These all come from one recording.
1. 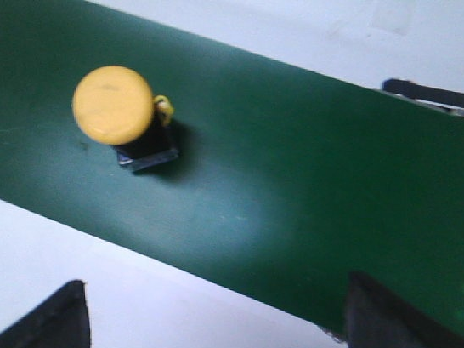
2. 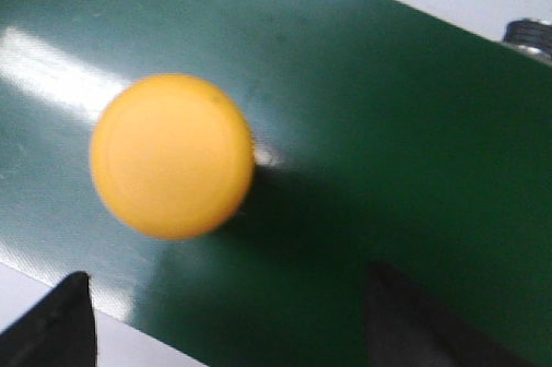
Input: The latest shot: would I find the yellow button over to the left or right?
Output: left
